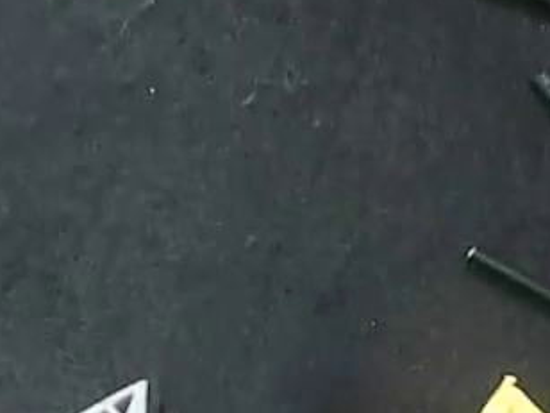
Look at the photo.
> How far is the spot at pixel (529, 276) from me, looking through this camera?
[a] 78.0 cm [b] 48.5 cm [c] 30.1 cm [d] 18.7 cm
d
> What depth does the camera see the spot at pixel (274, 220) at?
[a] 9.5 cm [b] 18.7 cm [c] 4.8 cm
b
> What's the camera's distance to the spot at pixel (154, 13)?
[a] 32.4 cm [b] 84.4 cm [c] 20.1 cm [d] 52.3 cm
c
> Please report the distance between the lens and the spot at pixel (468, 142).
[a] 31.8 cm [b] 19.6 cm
b
